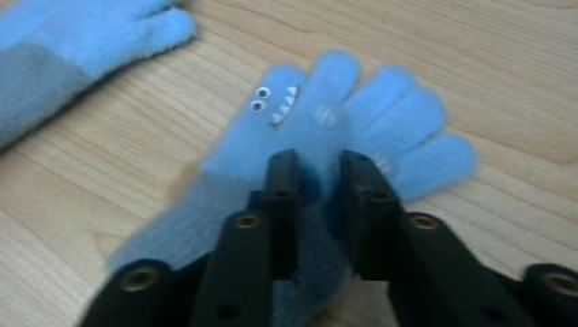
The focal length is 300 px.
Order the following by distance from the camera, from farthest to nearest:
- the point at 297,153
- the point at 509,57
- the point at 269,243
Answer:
the point at 509,57
the point at 297,153
the point at 269,243

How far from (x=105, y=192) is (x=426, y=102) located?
0.411 feet

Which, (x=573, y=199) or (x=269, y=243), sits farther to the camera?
(x=573, y=199)

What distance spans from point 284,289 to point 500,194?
93 mm

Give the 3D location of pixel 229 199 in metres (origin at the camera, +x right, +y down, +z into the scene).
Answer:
(-0.019, 0.012, 0.094)

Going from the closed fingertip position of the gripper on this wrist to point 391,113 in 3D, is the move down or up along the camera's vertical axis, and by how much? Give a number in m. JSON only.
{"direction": "up", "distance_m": 0.025}

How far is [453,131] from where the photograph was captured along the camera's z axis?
0.411ft

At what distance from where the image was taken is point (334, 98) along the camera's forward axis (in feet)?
0.375

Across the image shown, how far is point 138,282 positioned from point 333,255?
0.053 metres

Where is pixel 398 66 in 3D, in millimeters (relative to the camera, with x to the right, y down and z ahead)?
(53, -46, 141)

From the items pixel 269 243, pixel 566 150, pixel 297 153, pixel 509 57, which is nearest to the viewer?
pixel 269 243

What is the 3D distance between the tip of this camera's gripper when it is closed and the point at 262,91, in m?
0.041

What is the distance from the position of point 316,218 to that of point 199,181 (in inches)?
1.59

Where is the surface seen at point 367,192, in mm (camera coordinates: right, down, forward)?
(20, 7, 74)

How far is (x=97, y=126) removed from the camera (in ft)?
0.411

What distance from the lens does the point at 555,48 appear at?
0.148 meters

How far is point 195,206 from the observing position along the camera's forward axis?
0.094m

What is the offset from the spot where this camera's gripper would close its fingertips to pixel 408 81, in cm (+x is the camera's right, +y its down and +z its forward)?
(3.8, -3.9, 0.4)

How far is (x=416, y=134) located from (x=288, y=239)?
2.38 inches

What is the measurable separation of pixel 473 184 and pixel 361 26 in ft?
0.308

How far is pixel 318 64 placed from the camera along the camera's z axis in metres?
0.127

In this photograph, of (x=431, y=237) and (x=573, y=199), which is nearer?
(x=431, y=237)

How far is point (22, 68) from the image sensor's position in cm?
11.7

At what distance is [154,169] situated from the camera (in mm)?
117

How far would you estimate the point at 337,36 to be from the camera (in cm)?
14.9

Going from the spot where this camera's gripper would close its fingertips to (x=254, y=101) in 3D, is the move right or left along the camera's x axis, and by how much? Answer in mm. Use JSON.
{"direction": "left", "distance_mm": 22}

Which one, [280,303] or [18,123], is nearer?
[280,303]
